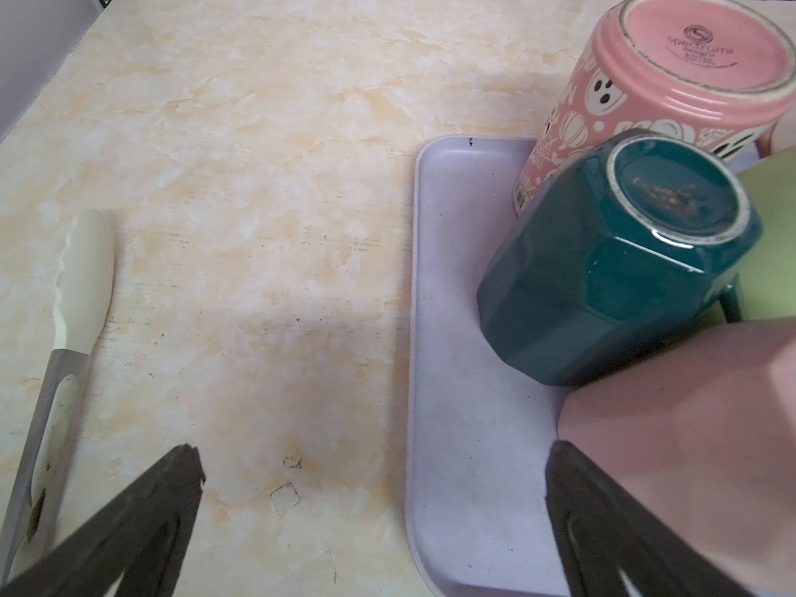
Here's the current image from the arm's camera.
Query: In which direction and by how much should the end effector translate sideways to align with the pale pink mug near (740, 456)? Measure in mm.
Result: 106 mm right to line up with the pale pink mug near (740, 456).
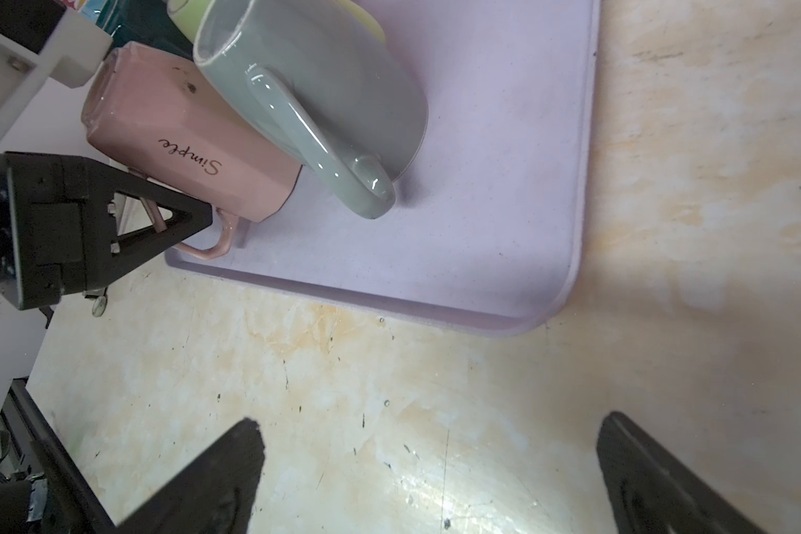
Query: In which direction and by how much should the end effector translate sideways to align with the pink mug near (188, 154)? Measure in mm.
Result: 155 mm left to line up with the pink mug near (188, 154).
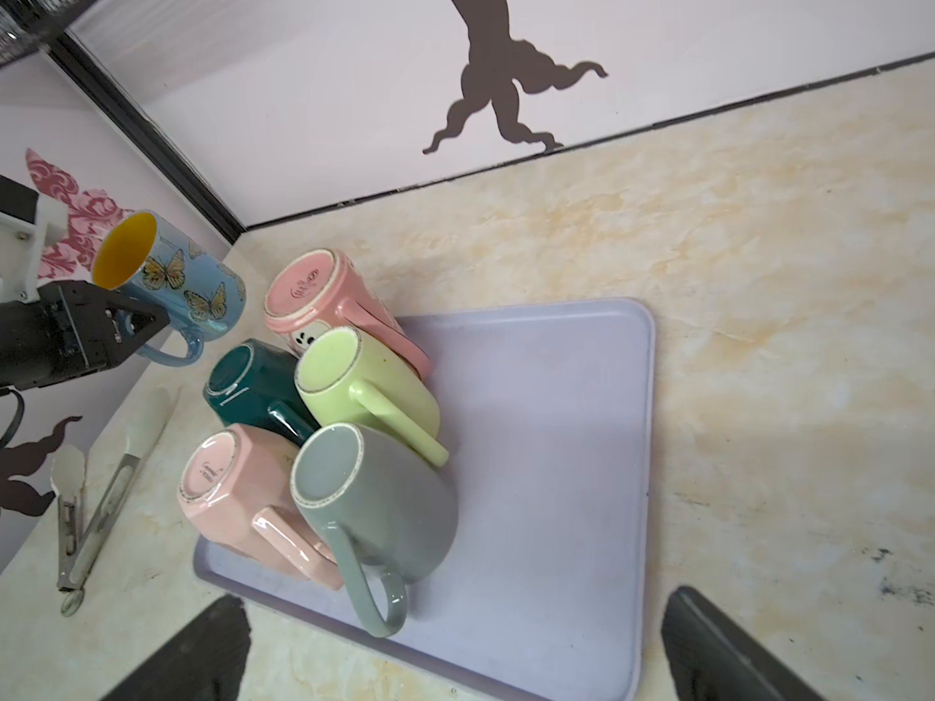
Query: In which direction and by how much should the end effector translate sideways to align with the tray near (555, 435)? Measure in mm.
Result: 72 mm right to line up with the tray near (555, 435).
